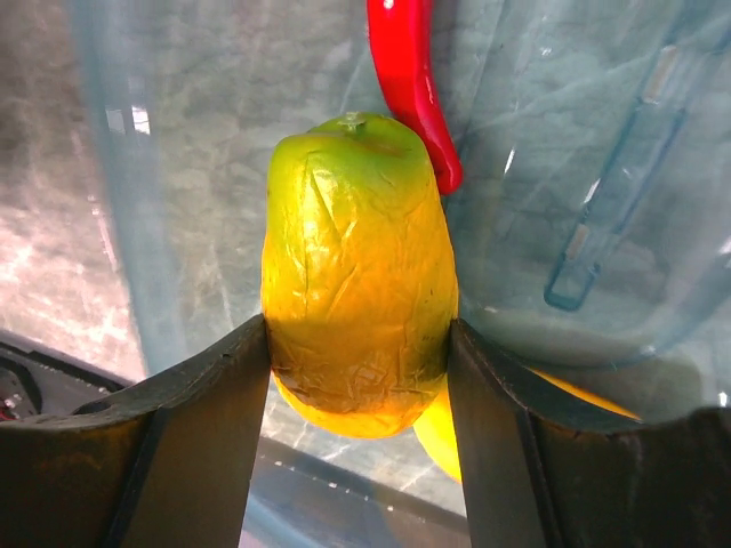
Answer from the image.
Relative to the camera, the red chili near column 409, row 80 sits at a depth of five inches.
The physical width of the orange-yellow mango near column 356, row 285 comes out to two inches.
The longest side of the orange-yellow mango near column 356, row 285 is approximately four inches.
